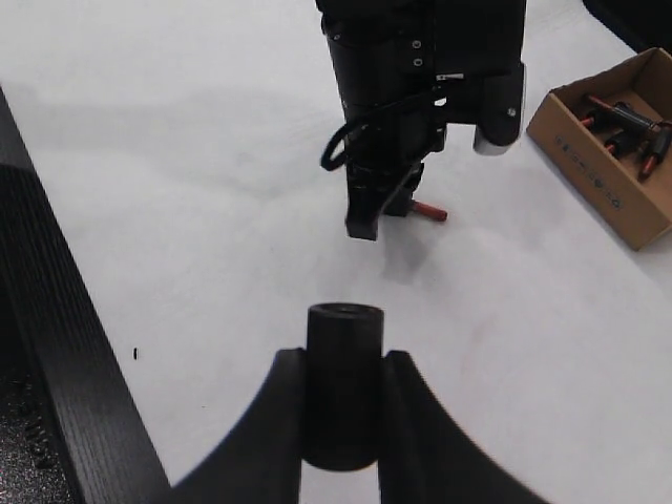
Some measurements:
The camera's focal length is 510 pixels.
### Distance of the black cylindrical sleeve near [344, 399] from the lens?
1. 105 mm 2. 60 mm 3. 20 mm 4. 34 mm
1. 105 mm

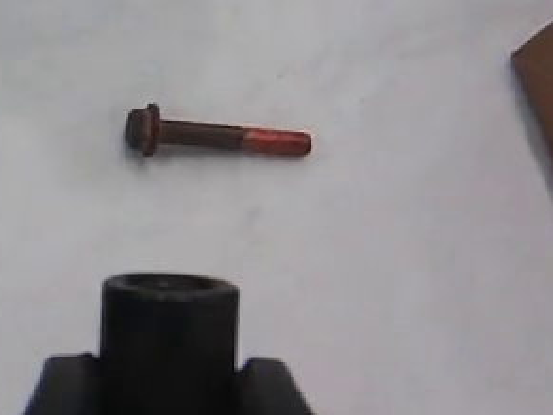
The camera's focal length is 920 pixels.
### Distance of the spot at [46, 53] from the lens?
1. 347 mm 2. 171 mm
1. 347 mm

